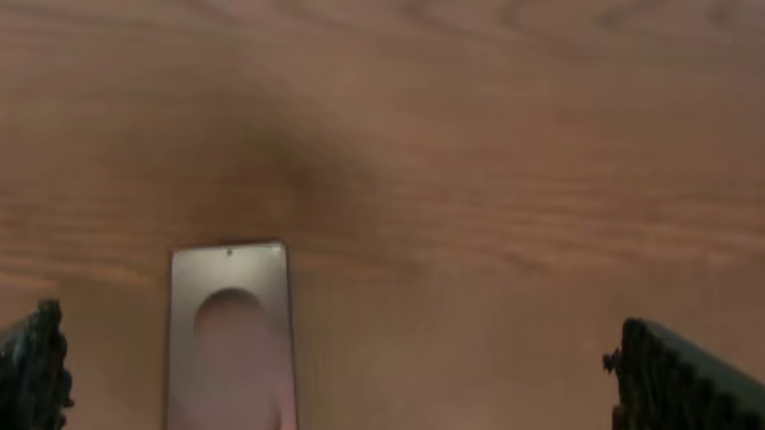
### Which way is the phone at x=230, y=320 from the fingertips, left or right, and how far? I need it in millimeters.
79 to the left

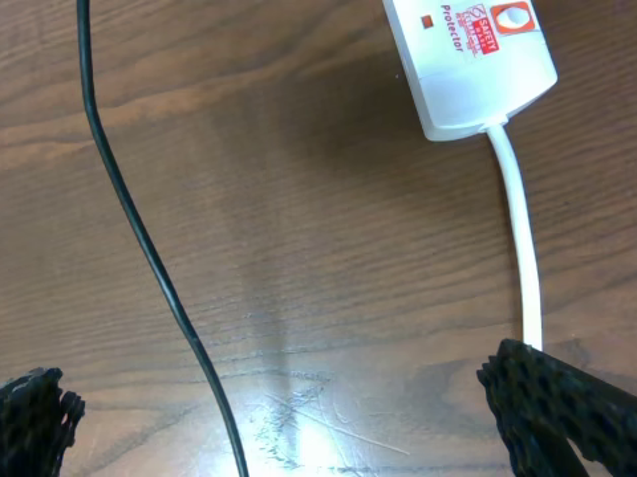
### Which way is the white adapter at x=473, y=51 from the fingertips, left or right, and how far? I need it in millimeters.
107 to the right

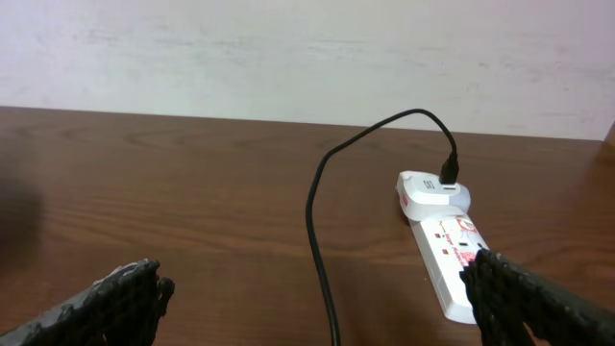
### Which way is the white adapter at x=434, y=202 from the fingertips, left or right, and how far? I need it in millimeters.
145 to the right

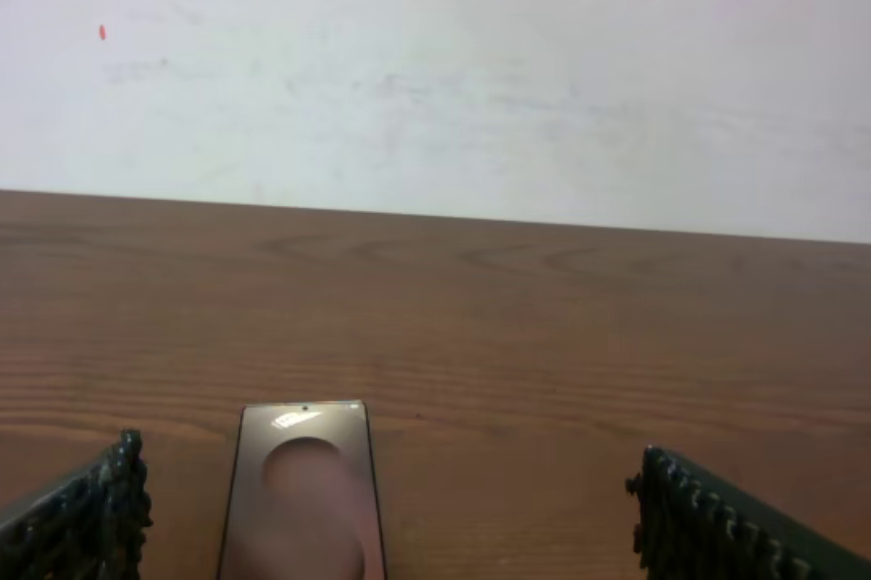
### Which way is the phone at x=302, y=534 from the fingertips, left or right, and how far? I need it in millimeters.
51 to the left

